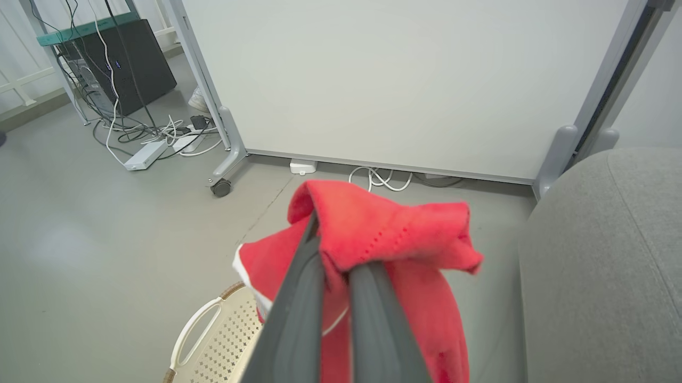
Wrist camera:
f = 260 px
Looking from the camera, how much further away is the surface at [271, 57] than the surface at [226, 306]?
By about 23.9 cm.
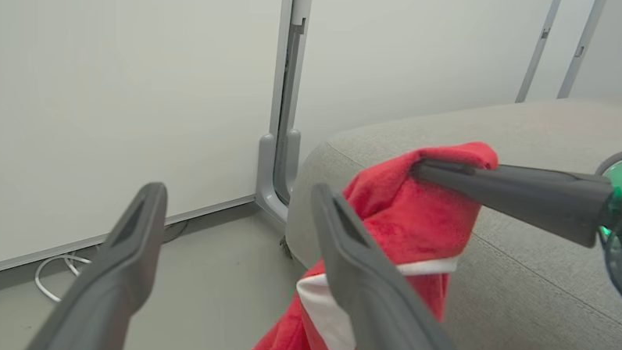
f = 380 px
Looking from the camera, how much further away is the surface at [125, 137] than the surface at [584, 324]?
By about 30.4 cm.
